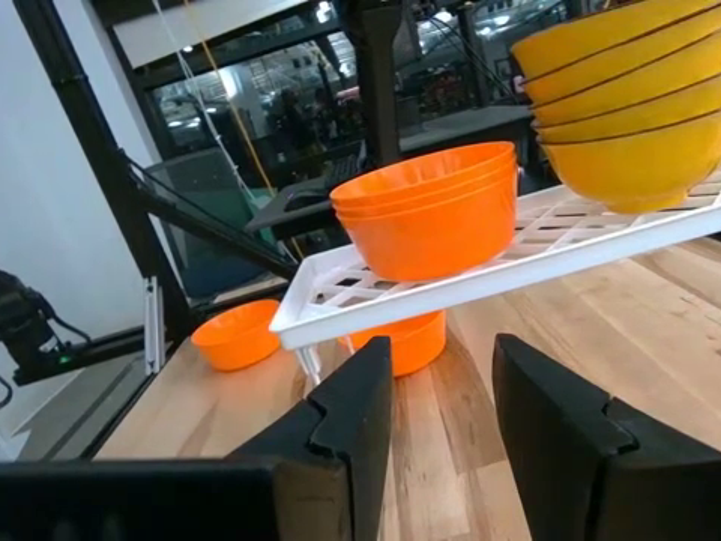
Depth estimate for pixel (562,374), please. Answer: 3.1 inches
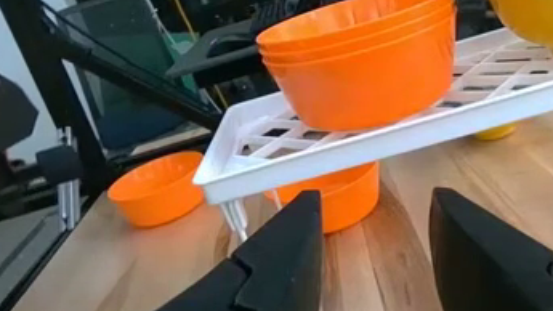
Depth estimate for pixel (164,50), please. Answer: 96.1 inches
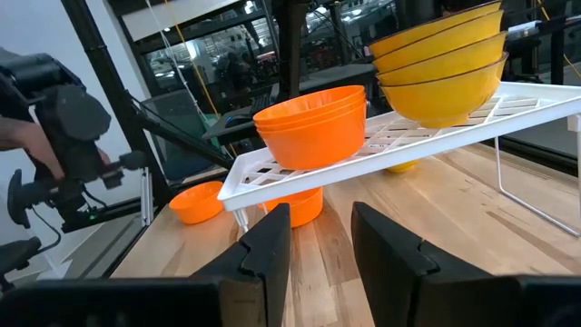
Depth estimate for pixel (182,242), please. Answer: 21.5 inches
